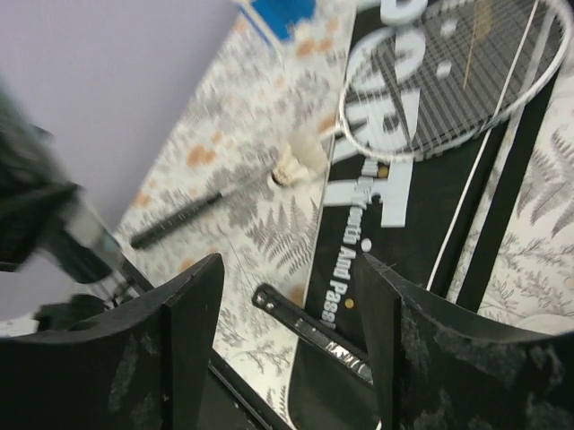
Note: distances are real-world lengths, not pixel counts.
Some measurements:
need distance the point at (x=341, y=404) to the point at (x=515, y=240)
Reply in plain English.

Approximately 0.214 metres.

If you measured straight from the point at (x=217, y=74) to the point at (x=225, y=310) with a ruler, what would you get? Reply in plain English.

That's roughly 0.479 metres.

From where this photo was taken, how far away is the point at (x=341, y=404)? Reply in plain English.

0.320 metres from the camera.

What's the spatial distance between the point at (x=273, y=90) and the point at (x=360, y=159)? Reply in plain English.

The distance is about 0.243 metres.

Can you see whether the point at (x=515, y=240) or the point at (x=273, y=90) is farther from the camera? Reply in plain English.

The point at (x=273, y=90) is more distant.

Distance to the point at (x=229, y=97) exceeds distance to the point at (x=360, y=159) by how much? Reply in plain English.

Approximately 0.231 metres.

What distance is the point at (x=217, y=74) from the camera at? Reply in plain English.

About 0.702 metres from the camera.

